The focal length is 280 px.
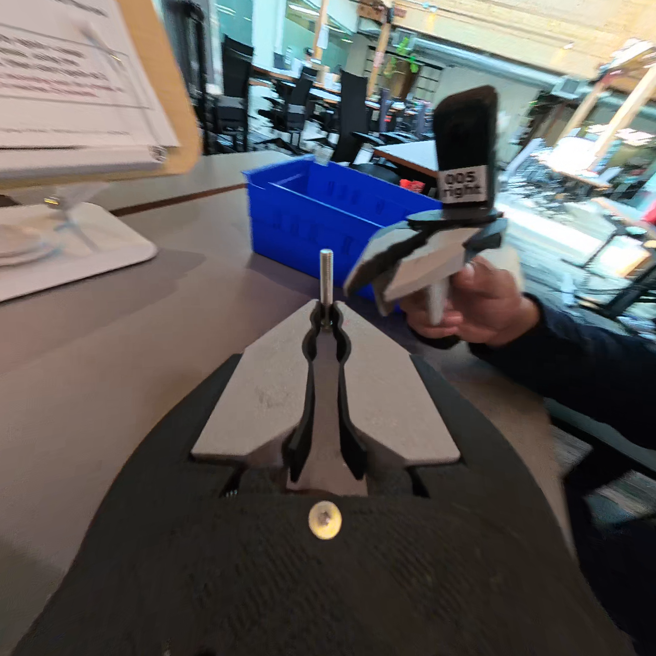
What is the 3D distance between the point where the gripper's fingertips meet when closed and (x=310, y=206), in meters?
0.206

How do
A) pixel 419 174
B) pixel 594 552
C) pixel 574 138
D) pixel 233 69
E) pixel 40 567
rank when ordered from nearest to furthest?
pixel 40 567 → pixel 594 552 → pixel 419 174 → pixel 233 69 → pixel 574 138

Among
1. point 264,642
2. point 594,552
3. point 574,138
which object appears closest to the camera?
point 264,642

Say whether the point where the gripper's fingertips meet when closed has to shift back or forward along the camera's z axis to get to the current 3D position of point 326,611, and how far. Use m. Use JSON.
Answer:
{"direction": "back", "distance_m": 0.113}

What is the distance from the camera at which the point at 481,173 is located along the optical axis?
0.221 metres

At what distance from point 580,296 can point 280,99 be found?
4.341 m

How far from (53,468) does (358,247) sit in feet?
1.031

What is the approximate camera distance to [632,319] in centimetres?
239.7

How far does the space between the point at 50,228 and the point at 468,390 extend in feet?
1.635

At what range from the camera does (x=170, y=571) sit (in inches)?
1.72

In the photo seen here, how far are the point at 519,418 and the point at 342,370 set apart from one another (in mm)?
281

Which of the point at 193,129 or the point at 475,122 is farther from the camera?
the point at 193,129

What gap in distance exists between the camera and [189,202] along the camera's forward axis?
463 mm

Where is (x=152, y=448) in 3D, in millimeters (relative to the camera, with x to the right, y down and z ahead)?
(-42, 29, 66)

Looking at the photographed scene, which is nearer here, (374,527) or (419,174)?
(374,527)

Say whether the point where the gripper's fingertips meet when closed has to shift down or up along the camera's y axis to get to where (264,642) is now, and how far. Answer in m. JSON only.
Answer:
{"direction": "down", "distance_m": 0.057}

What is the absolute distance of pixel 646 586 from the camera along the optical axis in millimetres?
240

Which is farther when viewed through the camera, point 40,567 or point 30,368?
point 30,368

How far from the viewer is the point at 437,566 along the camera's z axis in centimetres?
4.4

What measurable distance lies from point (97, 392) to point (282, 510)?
221mm

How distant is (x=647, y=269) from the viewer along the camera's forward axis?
228.1 centimetres

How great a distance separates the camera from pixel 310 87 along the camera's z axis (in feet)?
10.792

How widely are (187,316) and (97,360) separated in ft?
0.264

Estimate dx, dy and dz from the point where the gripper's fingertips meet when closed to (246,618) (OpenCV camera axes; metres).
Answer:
(-0.011, 0.056, -0.113)

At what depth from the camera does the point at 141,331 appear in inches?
9.83

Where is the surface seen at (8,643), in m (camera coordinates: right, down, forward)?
(-0.137, 0.135, 0.118)

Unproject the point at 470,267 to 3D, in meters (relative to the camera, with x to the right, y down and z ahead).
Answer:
(0.112, -0.047, 0.217)
